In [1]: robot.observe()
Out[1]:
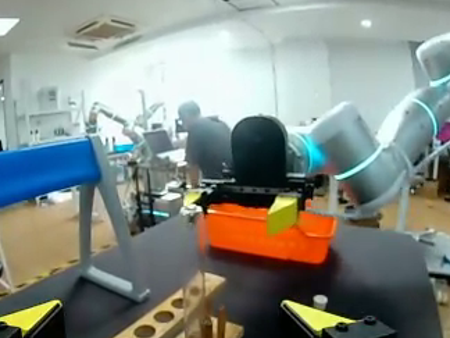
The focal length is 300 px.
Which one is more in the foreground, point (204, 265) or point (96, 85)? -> Point (204, 265).
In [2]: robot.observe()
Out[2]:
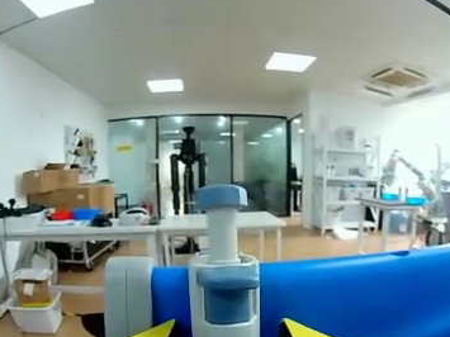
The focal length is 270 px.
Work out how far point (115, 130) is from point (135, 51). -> Around 116.4in.
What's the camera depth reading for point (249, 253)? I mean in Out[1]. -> Around 24.4in.
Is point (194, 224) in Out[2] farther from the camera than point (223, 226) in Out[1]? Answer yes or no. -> Yes.
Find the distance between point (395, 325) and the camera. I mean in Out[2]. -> Around 4.1in.
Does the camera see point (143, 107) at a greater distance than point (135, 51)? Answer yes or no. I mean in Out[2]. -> Yes.
